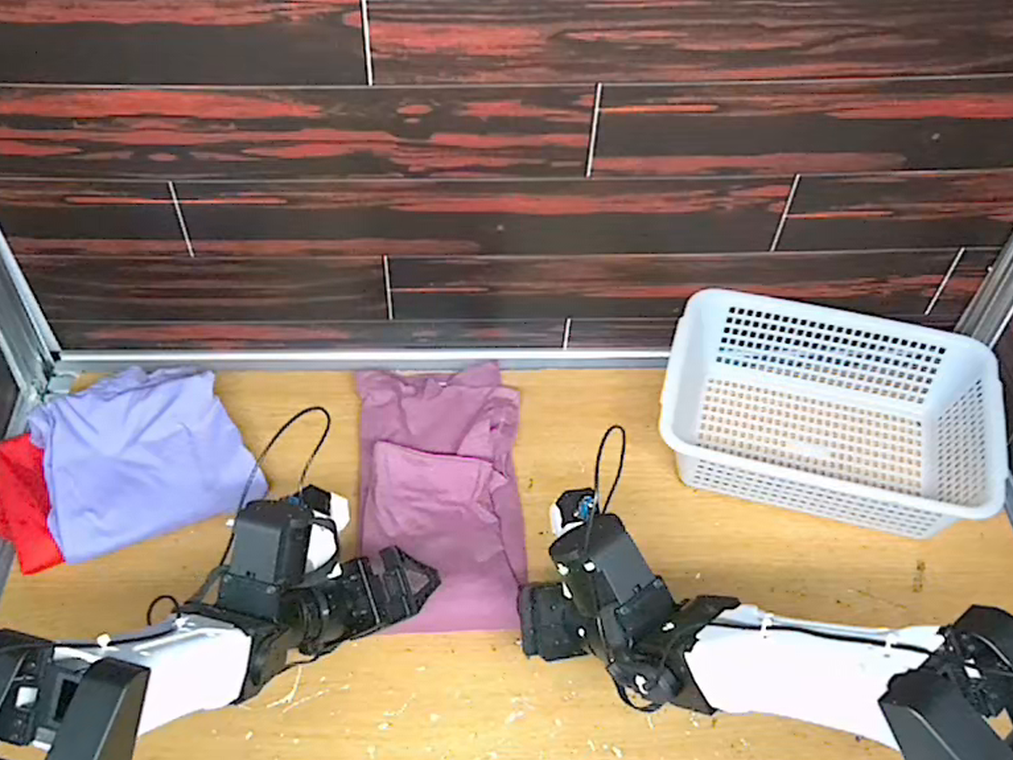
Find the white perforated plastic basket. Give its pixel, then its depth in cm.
(844, 417), 116.1 cm
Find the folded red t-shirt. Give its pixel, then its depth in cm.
(17, 502), 105.7 cm
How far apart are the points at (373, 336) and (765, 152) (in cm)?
51.7
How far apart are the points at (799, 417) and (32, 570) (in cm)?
89.0
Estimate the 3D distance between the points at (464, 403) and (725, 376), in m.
0.329
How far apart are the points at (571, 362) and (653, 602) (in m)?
0.566
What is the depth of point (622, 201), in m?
1.066
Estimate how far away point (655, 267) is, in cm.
114.5
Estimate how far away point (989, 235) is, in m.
1.120
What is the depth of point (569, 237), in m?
1.117
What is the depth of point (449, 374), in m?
1.217
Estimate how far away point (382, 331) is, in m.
1.232
